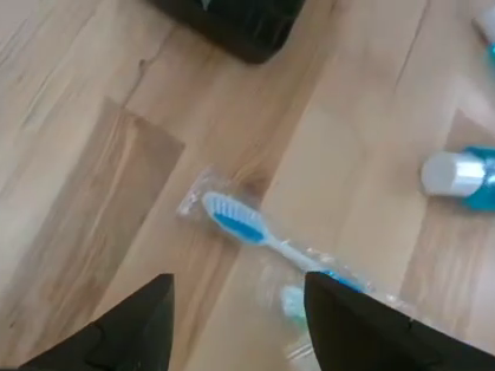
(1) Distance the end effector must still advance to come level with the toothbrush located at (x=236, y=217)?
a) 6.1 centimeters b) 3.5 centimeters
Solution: a)
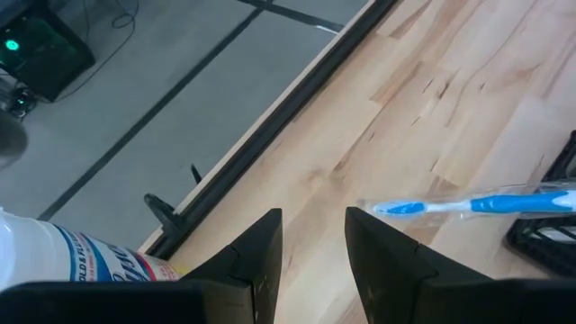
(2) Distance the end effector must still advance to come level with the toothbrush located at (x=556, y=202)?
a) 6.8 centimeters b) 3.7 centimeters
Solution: a)
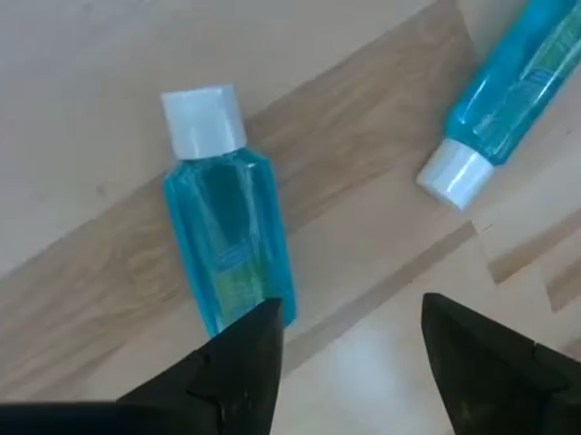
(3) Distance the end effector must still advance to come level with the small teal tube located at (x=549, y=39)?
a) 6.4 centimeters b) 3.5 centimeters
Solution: a)
